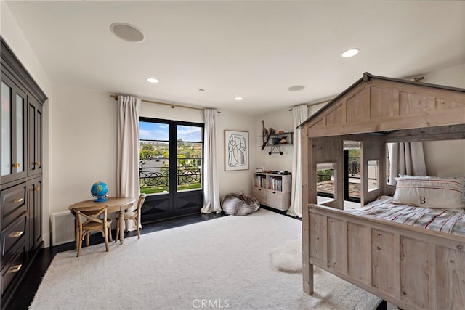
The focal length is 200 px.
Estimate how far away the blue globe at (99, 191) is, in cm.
314.8
